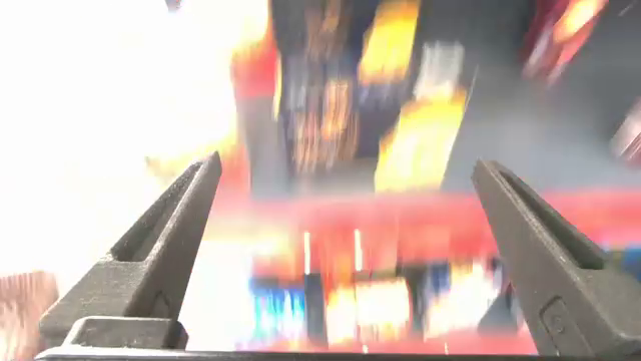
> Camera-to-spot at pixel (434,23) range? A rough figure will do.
483mm
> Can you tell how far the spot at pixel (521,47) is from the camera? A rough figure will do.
503mm
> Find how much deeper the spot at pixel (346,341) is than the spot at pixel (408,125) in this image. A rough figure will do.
286mm
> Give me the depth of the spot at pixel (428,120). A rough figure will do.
290mm
